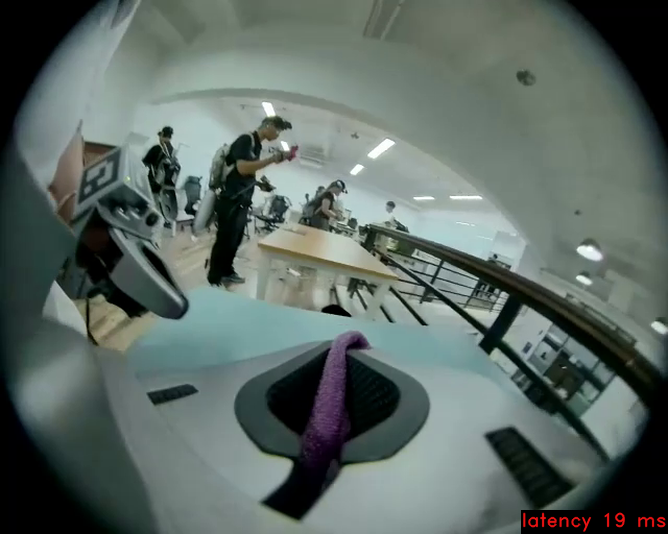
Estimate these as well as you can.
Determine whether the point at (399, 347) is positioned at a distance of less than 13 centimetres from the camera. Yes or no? no
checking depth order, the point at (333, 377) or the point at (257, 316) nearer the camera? point at (333, 377)
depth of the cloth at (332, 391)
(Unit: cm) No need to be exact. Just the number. 7
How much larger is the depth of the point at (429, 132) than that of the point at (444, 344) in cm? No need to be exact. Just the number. 99
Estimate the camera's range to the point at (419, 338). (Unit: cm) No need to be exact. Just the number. 35
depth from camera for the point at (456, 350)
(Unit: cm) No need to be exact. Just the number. 33
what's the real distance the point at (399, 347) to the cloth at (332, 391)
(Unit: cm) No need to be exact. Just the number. 29
